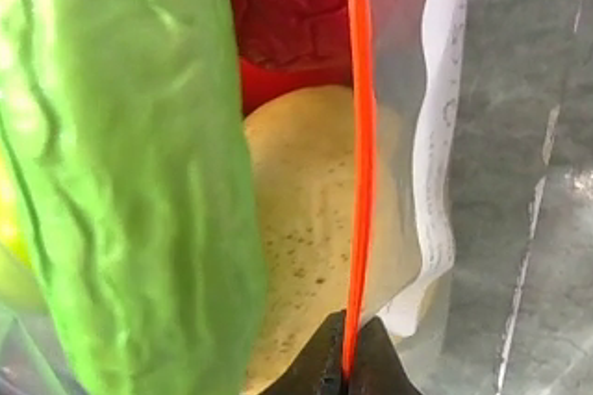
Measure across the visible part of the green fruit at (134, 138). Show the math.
Physical size ≈ 3.7 cm
Edges: (11, 169), (239, 112)
Size in the image = √((239 − 11)² + (169 − 112)²) = 235 px
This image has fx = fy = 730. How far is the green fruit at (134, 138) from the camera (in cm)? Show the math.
Depth = focal length × physical size / size in the image = 730 × 3.7 / 235 = 11.5 cm
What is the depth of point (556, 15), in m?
0.211
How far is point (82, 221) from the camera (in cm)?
11.5
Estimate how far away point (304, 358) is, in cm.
11.7
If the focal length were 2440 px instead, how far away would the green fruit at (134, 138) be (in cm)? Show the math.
Depth = focal length × physical size / size in the image = 2440 × 3.7 / 235 = 38.4 cm
